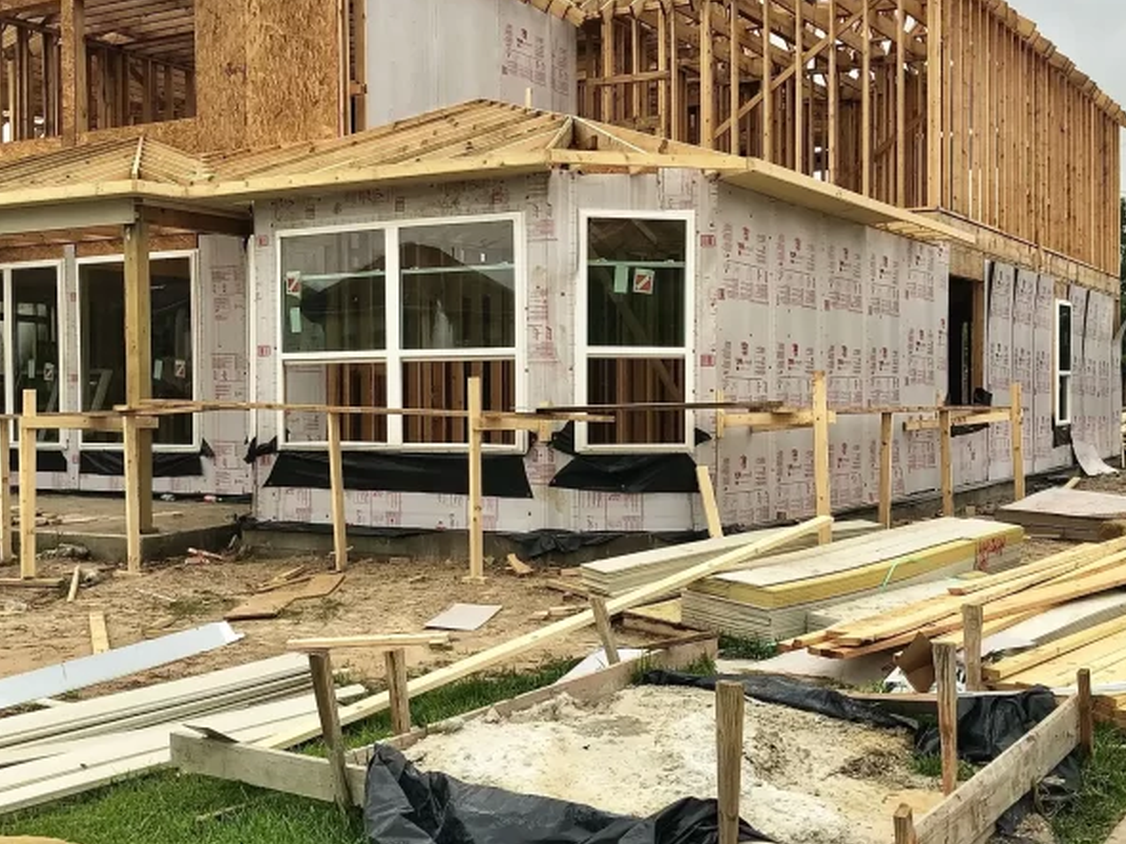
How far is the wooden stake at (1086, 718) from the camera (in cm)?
533.2
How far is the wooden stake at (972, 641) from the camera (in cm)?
536.3
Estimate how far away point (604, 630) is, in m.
6.219
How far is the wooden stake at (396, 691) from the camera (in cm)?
517.6
